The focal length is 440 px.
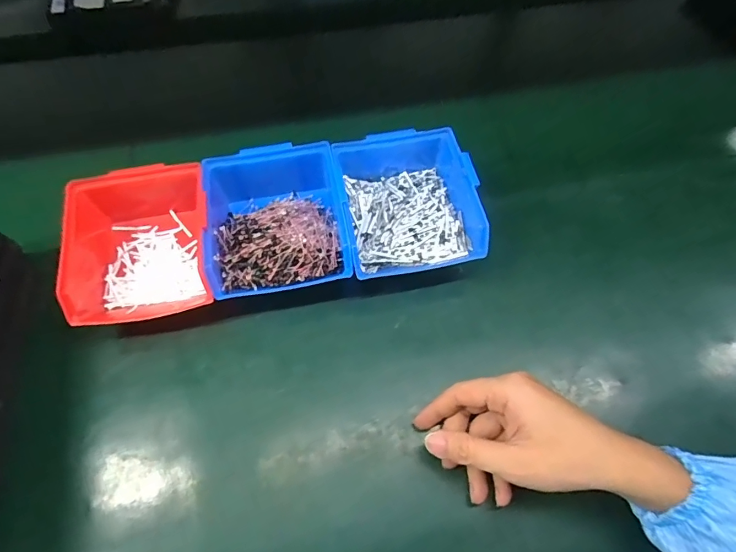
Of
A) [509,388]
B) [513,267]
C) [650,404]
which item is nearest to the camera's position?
[509,388]

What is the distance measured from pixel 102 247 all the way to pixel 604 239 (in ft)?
1.68

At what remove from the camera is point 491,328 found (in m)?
0.41

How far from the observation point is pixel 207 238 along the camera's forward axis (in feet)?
1.23

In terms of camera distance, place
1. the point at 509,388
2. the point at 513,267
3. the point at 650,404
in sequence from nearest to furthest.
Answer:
the point at 509,388
the point at 650,404
the point at 513,267

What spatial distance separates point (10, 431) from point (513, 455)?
393 millimetres

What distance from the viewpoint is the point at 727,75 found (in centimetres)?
66.2

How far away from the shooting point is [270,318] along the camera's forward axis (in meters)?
0.40

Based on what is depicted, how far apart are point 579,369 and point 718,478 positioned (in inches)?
4.92

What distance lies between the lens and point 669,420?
36.9cm

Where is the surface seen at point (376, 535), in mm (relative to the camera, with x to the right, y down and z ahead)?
(7, 198, 334)

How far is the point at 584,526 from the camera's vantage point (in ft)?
1.08

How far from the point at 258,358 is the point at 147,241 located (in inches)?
6.62

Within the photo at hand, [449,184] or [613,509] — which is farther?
[449,184]

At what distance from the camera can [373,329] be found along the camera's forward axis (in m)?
0.39

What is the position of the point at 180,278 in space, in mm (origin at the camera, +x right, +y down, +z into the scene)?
(-176, 2, 412)

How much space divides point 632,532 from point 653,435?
82 mm

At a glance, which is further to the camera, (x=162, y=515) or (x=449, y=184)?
(x=449, y=184)

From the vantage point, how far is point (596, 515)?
1.079 feet

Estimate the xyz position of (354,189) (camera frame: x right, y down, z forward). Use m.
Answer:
(-0.014, -0.088, 0.447)

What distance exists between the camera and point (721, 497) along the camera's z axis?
0.898 feet

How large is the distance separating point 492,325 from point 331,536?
8.84 inches

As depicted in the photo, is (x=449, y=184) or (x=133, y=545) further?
(x=449, y=184)
